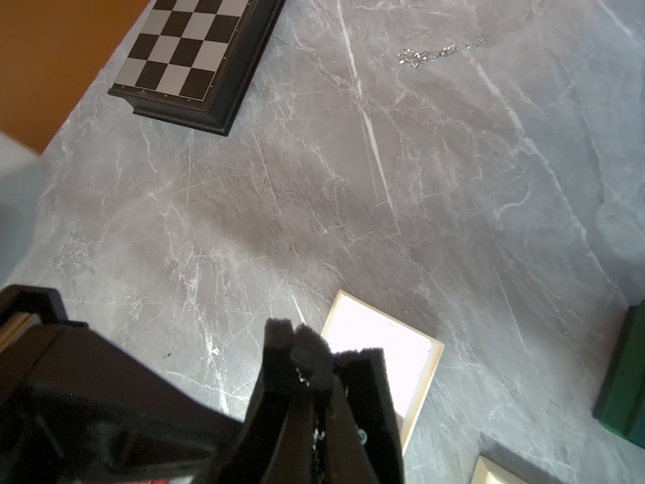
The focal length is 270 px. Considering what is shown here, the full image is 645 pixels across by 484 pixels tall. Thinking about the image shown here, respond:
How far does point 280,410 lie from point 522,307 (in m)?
0.216

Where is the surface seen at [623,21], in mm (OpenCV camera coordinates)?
(279, -190, 249)

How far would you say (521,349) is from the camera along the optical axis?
0.696ft

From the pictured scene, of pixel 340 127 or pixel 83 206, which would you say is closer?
pixel 340 127

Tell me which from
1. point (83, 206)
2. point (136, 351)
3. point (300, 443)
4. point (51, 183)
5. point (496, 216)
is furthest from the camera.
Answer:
point (51, 183)

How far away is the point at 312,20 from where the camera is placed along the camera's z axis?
0.330 metres

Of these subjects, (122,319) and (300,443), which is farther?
(122,319)

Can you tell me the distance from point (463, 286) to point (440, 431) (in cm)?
10.7

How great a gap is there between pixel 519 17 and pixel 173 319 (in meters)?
0.457

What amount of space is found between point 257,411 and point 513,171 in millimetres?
268

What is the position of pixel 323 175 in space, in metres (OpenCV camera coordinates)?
(0.001, -0.065, 0.281)

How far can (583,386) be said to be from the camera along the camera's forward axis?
19.9 centimetres

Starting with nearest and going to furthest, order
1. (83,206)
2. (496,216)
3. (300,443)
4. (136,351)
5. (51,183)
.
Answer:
(300,443)
(496,216)
(136,351)
(83,206)
(51,183)

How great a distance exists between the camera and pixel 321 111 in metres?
0.298

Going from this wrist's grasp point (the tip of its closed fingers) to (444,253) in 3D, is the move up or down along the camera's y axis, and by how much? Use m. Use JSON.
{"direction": "up", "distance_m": 0.040}

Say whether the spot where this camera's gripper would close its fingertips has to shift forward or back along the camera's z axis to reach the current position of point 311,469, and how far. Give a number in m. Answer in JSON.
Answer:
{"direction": "back", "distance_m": 0.023}

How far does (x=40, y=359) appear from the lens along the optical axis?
7.8cm

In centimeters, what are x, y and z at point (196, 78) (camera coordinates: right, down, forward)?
(-14.2, -17.2, 29.9)

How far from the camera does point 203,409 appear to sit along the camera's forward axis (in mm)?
91

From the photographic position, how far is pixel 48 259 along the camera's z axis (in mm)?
339

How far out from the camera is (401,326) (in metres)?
0.231

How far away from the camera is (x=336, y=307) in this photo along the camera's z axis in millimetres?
244

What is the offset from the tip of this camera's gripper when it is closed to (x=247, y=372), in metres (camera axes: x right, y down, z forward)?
(-0.069, 0.064, 0.158)

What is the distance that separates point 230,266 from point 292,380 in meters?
0.214

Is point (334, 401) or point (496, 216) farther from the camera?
point (496, 216)

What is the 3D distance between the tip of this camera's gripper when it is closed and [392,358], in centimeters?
15.0

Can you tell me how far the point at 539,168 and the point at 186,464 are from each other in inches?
12.10
